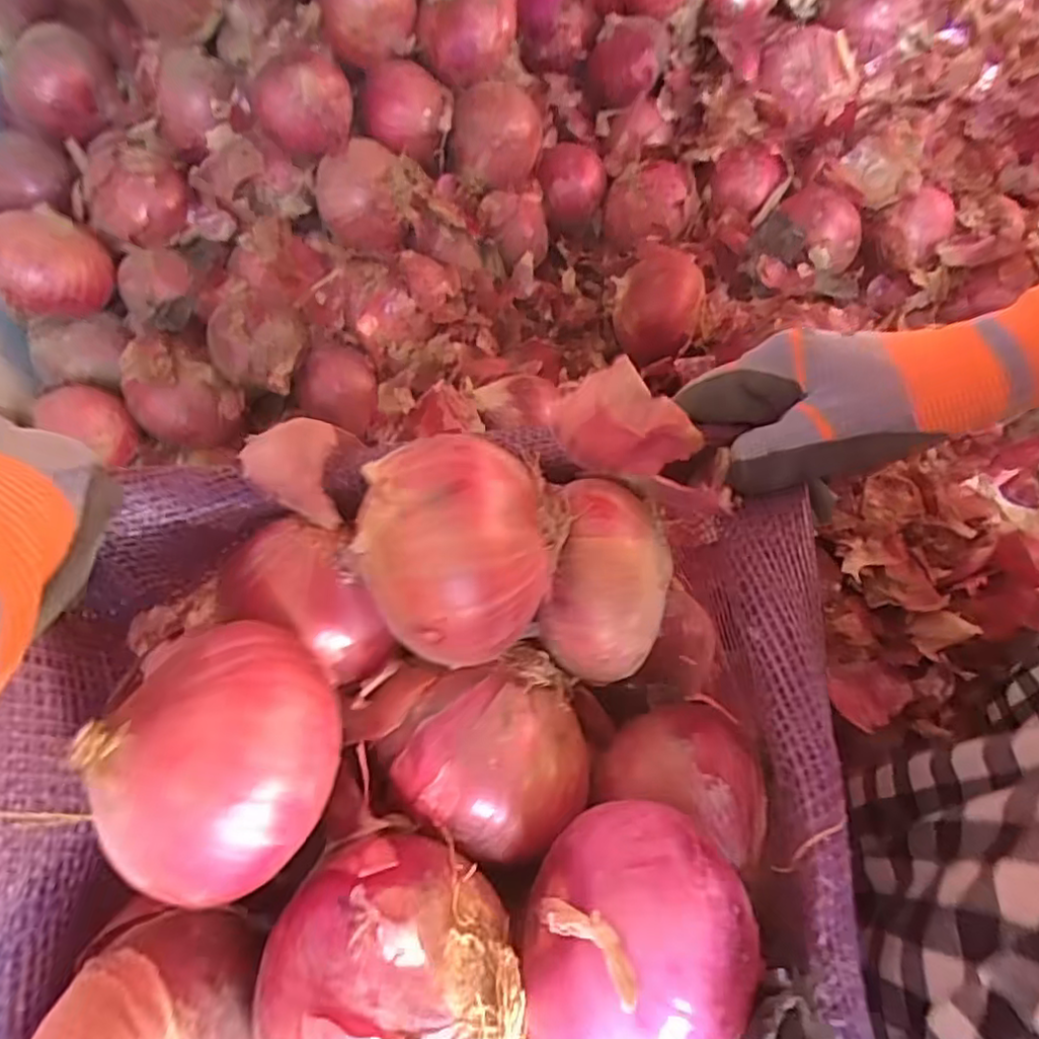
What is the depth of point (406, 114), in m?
0.511
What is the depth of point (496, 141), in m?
0.530
